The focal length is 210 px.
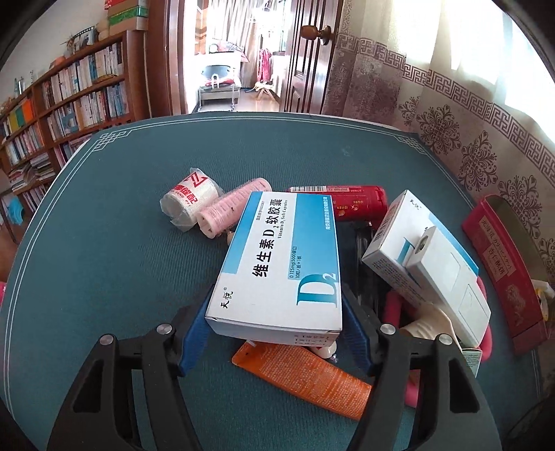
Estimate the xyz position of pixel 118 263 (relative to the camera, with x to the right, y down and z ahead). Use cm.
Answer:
(-13.8, 2.8, 15.1)

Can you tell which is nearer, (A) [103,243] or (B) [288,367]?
(B) [288,367]

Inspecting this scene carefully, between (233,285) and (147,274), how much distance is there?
10.0 cm

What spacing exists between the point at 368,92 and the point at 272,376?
564mm

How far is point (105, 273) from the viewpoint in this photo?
142mm

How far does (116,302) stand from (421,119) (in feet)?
2.176

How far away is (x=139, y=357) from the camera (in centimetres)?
5.7

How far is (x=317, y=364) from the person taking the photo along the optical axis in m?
0.110

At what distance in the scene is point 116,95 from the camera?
0.746m

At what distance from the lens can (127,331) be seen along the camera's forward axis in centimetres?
11.7

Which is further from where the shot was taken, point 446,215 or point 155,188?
point 446,215

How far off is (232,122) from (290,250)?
12.24 inches

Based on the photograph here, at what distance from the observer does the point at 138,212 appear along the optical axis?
0.621ft

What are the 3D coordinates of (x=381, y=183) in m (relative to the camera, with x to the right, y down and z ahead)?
(0.148, -0.068, 0.264)

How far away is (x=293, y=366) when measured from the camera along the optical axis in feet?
0.360

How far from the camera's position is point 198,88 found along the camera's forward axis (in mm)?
2340

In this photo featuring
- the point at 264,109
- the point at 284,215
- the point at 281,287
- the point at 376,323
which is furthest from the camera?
the point at 264,109
